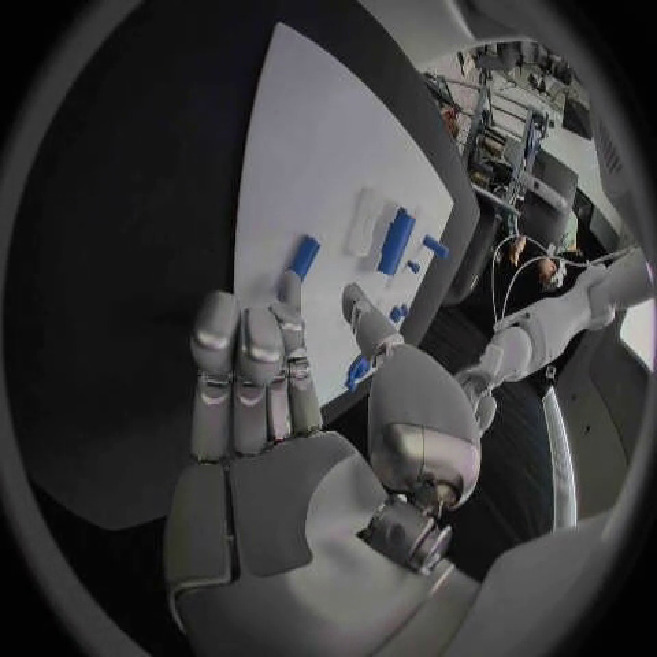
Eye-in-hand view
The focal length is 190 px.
For this photo, is the surface at <452, 353> or the surface at <378, 274> closer to the camera?
Answer: surface at <378, 274>
Looking at this photo, is the peg located at <304, 253> or the surface at <470, 344> farther from where the picture was taken?
Answer: surface at <470, 344>
How far does the surface at <305, 314> lie from the point of view of this shot? I need it in m. Roughly is fine. Number only.
Answer: 0.19
distance camera the surface at <174, 316>
I need it in m. Roughly is fine. Number only.
Answer: 0.11
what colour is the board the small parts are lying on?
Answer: The board is white.
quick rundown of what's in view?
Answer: A metallic robot hand, another robot arm, a white board with small blue parts and a pale piece on it, a dark surface, and some cluttered equipment in the background.
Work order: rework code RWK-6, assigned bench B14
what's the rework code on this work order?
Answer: RWK-6
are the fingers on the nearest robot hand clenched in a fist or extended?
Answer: extended
